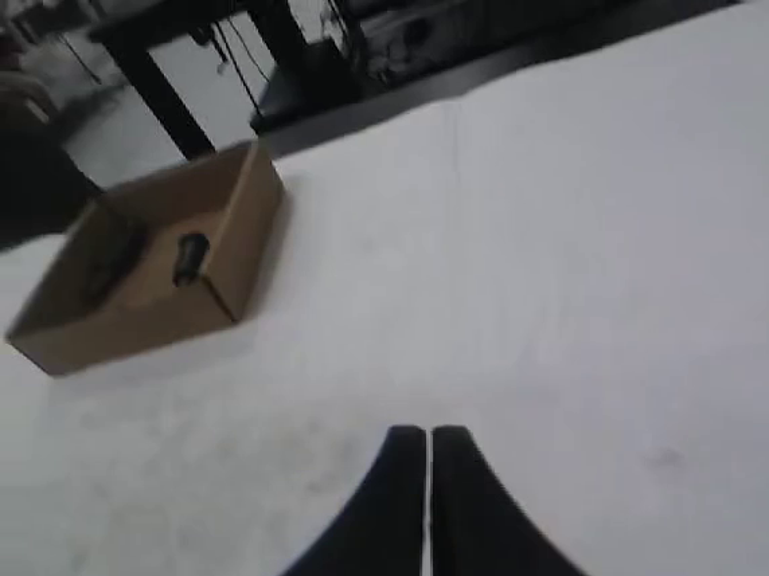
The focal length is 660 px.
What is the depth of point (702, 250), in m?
0.308
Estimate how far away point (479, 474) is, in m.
0.097
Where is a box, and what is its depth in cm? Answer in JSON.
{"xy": [239, 198], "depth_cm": 43.8}
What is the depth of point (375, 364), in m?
0.336
